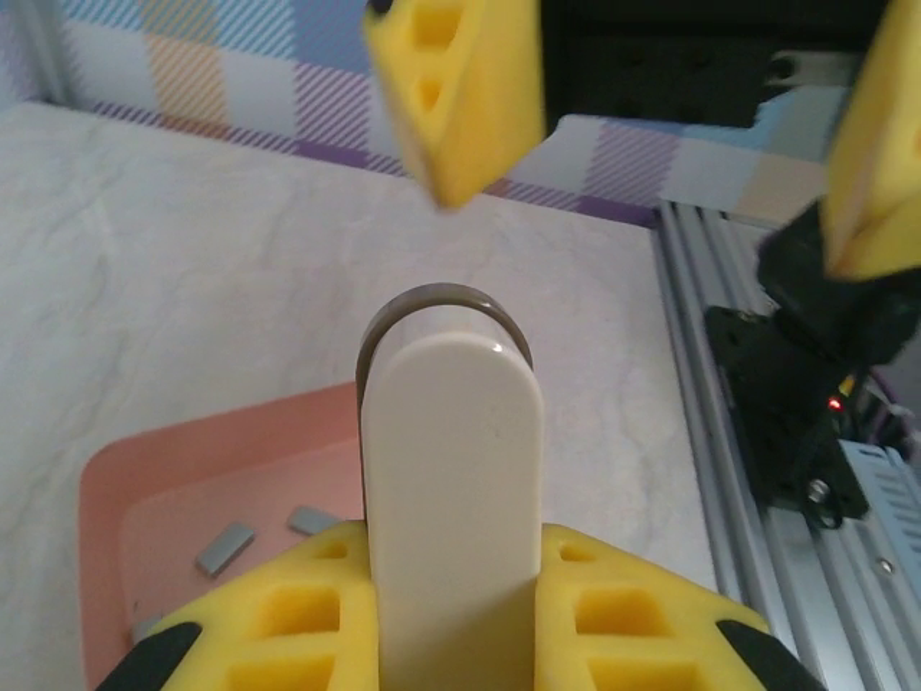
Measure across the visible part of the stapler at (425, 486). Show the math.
Real size ~ 2.2 cm
Endpoints: (363, 486), (541, 486)
Apparent size = 541 - 363 = 178 px
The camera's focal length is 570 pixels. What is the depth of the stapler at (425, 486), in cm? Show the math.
Distance from the camera = focal length * real size / apparent size = 570 * 2.2 / 178 = 7.0 cm
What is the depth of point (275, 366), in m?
0.382
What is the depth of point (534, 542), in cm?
7.1
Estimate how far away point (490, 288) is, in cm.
48.4
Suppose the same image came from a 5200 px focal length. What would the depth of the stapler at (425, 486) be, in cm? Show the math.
Distance from the camera = focal length * real size / apparent size = 5200 * 2.2 / 178 = 64.3 cm
